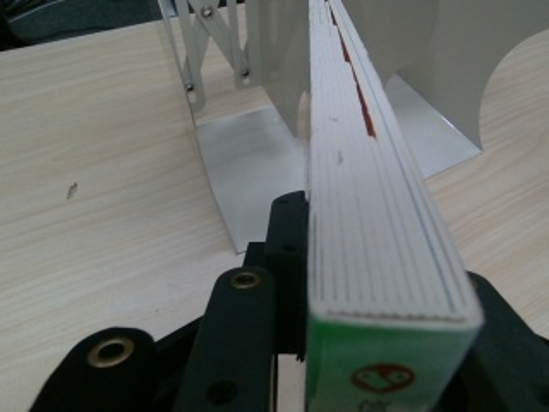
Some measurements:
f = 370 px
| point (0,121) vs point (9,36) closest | Point (0,121) |
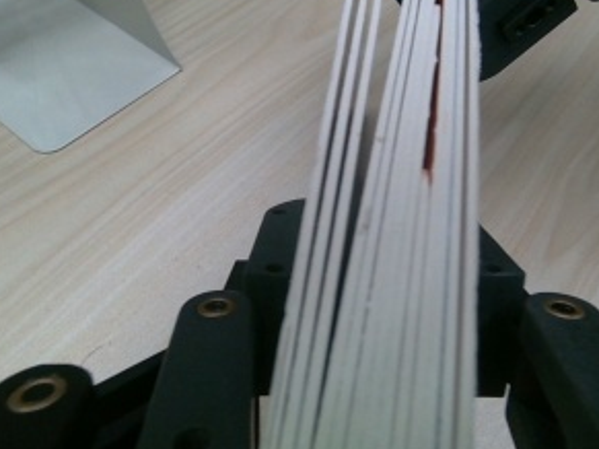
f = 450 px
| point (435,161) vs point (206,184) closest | Point (435,161) |
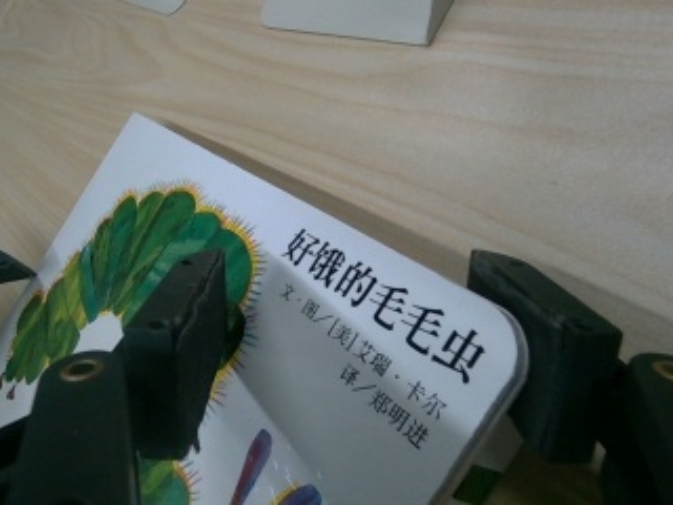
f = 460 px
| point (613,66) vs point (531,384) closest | Point (531,384) |
